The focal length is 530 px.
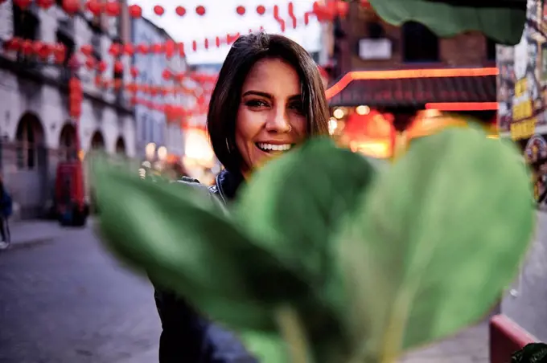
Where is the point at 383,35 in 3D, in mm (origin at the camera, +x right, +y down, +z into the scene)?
(1653, -2198, 7973)

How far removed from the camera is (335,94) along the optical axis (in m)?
6.69

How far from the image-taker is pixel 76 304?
401 cm

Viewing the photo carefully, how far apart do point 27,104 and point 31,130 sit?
2.48 ft

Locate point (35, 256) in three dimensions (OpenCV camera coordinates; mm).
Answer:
(-2846, 900, 6340)

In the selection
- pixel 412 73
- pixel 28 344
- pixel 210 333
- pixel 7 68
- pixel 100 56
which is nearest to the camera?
pixel 210 333

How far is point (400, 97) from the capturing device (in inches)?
268

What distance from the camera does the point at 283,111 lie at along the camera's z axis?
49 centimetres

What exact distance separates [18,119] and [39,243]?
3383 mm

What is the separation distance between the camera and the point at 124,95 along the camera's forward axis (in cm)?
1465

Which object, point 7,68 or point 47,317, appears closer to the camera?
point 47,317

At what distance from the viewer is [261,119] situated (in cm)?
53

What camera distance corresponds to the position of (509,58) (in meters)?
2.02

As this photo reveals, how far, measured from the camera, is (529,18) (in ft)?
5.60

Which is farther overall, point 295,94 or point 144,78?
point 144,78

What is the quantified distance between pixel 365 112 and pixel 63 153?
25.2 feet

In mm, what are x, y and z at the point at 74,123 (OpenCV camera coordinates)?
(-4479, -1312, 11914)

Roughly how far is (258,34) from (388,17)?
0.58 ft

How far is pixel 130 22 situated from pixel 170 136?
9255 millimetres

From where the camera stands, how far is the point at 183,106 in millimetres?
14125

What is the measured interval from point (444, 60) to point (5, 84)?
7.42 m

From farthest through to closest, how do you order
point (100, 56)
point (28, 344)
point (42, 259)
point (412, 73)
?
point (100, 56) > point (412, 73) > point (42, 259) > point (28, 344)

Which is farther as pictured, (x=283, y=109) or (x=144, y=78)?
(x=144, y=78)
